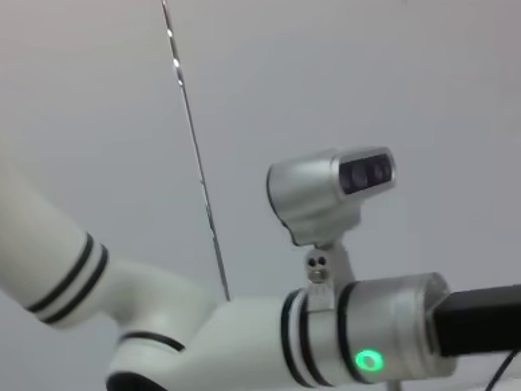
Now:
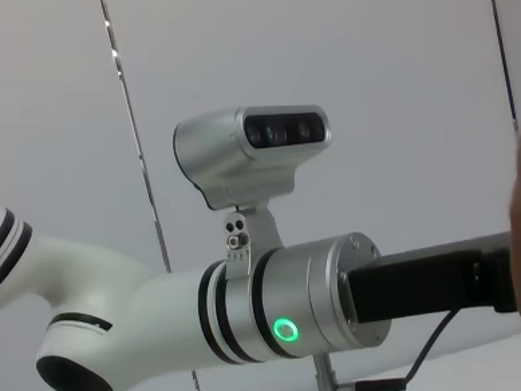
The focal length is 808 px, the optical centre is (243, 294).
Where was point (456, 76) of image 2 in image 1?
[517, 104]
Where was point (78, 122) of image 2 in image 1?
[144, 146]
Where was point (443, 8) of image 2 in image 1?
[506, 37]
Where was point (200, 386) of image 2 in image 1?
out of view
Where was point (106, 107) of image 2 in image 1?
[171, 132]
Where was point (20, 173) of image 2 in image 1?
[88, 194]
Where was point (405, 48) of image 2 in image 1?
[466, 76]
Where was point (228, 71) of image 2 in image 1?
[290, 98]
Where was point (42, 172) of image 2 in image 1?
[108, 193]
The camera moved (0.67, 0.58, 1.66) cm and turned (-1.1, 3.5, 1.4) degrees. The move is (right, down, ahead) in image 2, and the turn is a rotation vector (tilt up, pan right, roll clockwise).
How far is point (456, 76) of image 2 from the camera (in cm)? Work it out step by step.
Match in image 1: (517, 104)
Lens distortion: small
Without the rotation = (517, 104) rotated by (1.1, -3.5, -1.4) degrees = (459, 85)
Shift in y = 85 - 76 = 9 px, too small to triangulate
Estimated depth ~ 86.0 cm
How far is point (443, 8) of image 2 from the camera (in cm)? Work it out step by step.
Match in image 1: (506, 37)
Lens distortion: small
Without the rotation = (506, 37) rotated by (1.1, -3.5, -1.4) degrees = (447, 19)
Shift in y = 19 - 8 = 11 px
Pixels from centre = 19 - 294 = -275 px
Depth = (focal length * move down - pixels from centre * move ahead) / shift = (808 * 0.58 - (-275) * 1.66) / 11 = (468.64 - (-456.5)) / 11 = 925.14 / 11 = 84.1 cm
